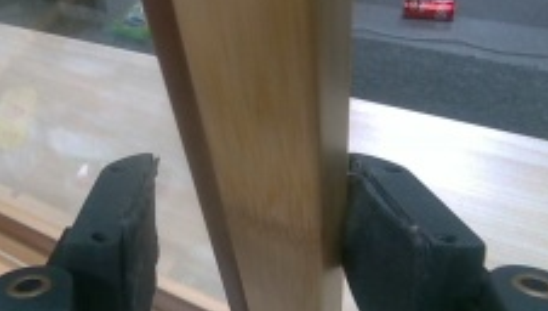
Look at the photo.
Pick the nearer of pixel 476,171 and pixel 277,217. Tell me briefly. Looks like pixel 277,217.
which of pixel 464,181 and pixel 318,202 does the camera see from farther away
Tell me briefly. Pixel 464,181 is more distant.
Distance of pixel 117,285 from the lens? Tell me briefly. The depth is 7 centimeters.
What distance is pixel 394,91 from the camera at? Tell me briefly. I'd say 138 centimeters.
What's the range from the camera to pixel 389,125? Tell me briefly. It's roughly 35 centimeters from the lens.
Straight-line distance, pixel 277,217 to pixel 389,125? Tell me briefly. approx 28 centimeters
